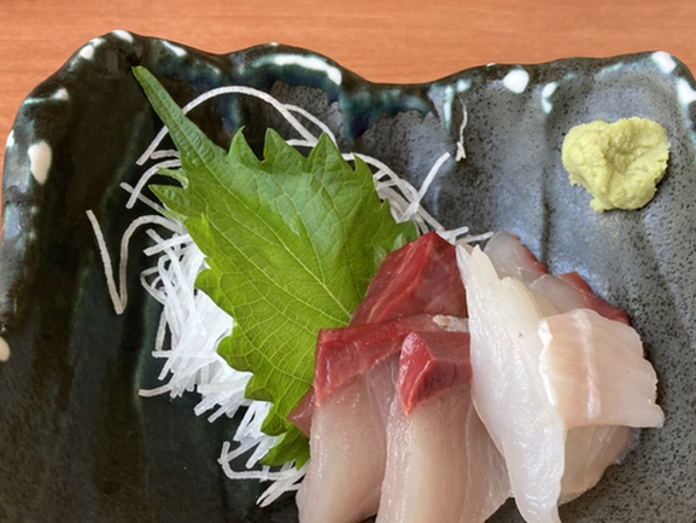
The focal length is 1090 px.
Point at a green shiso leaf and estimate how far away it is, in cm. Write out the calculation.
Position in the image: (275, 249)
Edge pixels: (148, 71), (304, 459)
Apparent span = √((304 − 148)² + (459 − 71)²) = 418 px
True span ≈ 8.7 cm
Distance = focal length × true span ÷ apparent span = 1090 × 8.7 ÷ 418 = 22.7 cm
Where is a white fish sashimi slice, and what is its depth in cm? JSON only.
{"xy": [514, 390], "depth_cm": 20.9}
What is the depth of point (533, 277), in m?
0.24
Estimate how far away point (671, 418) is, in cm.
21.7
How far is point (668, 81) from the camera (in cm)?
22.9
